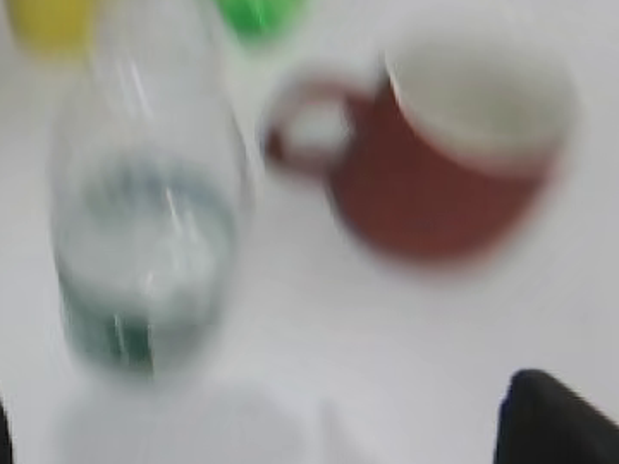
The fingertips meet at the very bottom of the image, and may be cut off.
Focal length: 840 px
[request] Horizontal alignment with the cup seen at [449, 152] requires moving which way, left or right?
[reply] right
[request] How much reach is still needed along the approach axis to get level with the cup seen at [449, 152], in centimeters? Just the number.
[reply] 15.6
